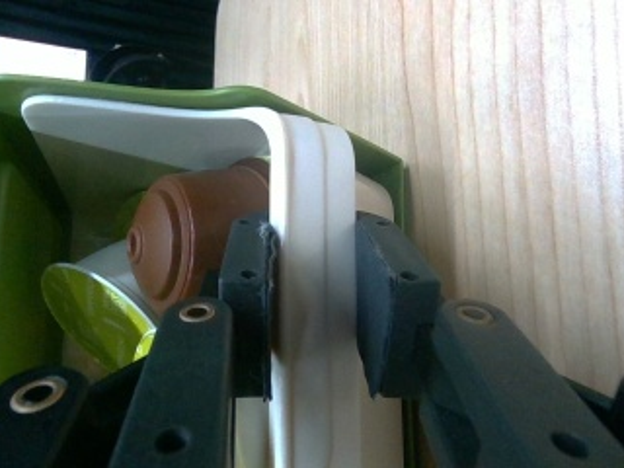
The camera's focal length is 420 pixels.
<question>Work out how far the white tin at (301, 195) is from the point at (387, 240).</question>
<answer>around 19 millimetres</answer>
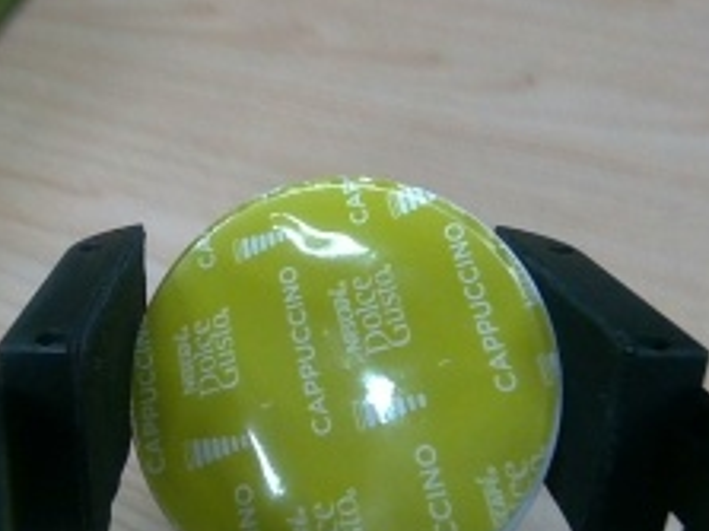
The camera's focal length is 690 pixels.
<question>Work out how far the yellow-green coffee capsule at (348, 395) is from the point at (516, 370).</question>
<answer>around 19 millimetres</answer>
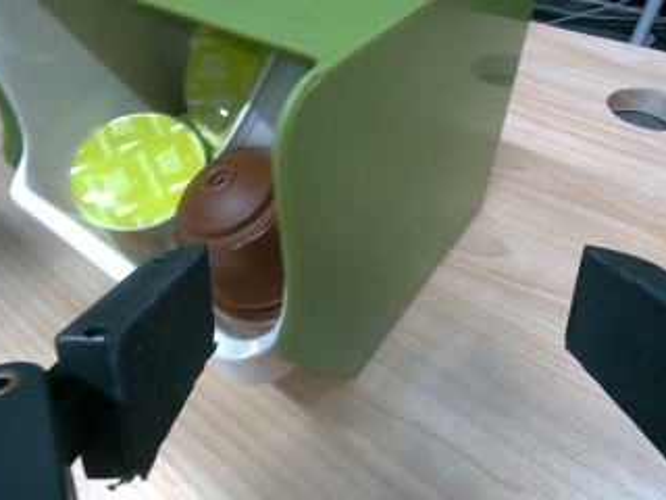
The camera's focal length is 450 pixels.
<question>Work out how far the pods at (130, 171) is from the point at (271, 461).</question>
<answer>around 122 millimetres</answer>
